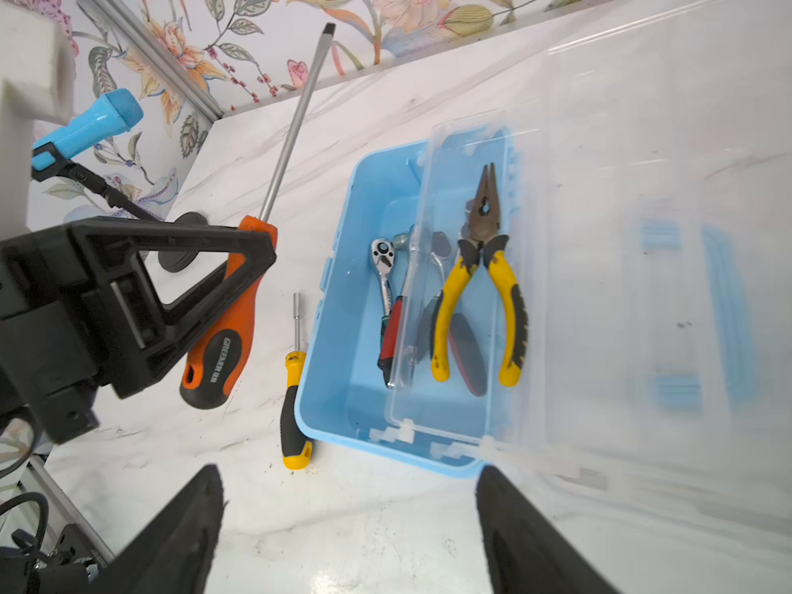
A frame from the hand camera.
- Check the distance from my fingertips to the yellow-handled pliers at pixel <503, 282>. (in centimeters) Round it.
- 17 centimeters
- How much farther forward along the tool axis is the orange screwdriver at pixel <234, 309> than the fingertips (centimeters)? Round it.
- 9 centimeters
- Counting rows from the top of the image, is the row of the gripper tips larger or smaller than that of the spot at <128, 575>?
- smaller
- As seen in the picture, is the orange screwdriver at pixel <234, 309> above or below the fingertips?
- above
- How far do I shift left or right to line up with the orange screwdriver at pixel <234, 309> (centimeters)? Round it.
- left: 6 centimeters
